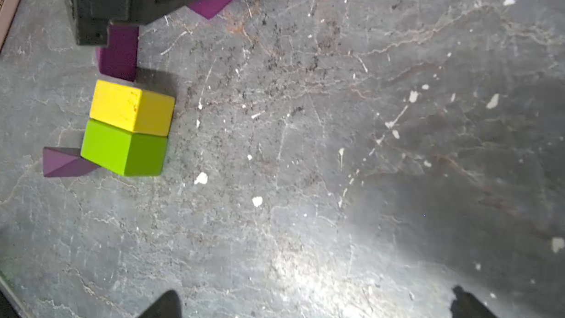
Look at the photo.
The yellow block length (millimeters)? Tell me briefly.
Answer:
Somewhere around 64 mm.
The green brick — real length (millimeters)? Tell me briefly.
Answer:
close to 65 mm
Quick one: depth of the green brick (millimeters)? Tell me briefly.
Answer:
Roughly 221 mm.
